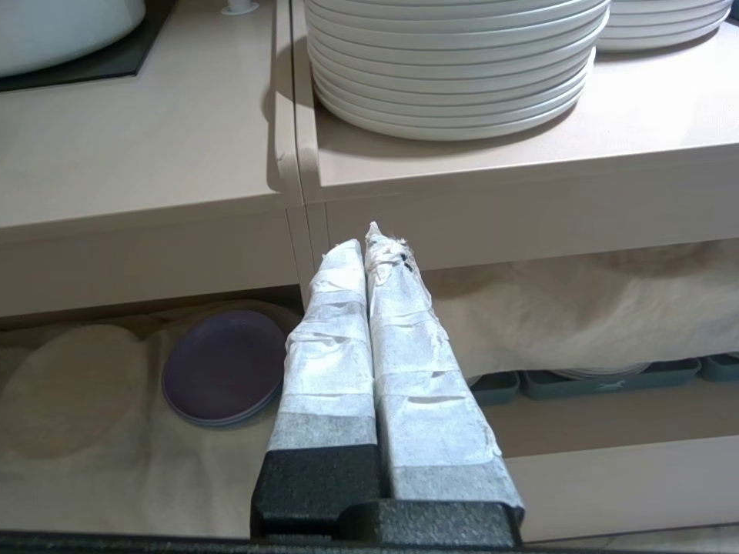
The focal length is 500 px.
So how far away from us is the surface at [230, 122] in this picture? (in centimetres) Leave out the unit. 43.6
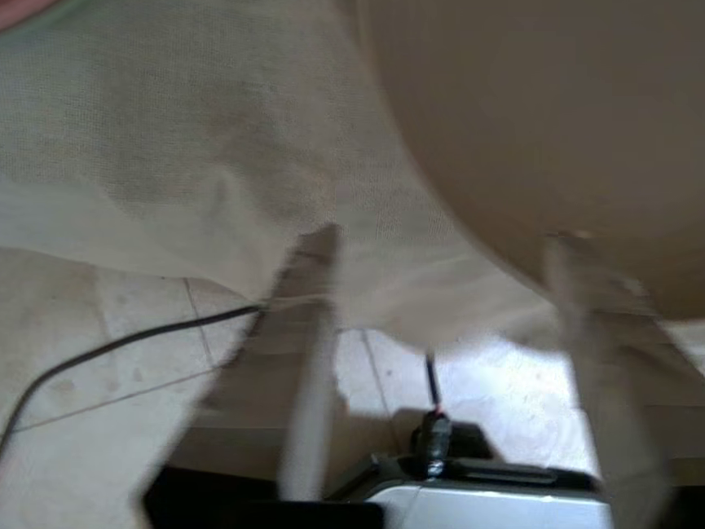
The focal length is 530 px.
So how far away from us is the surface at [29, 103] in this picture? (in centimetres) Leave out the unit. 17.6
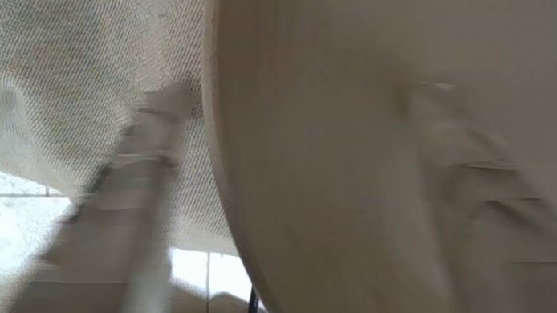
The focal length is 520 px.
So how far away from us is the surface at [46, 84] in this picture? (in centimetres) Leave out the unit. 13.4
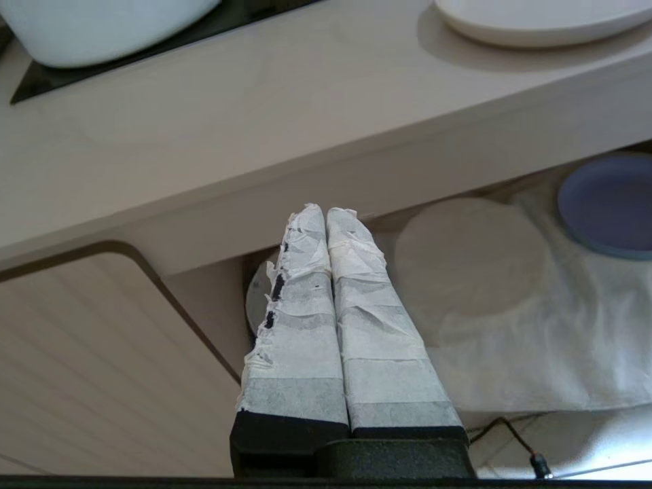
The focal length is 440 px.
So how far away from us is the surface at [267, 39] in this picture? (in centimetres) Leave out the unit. 49.4
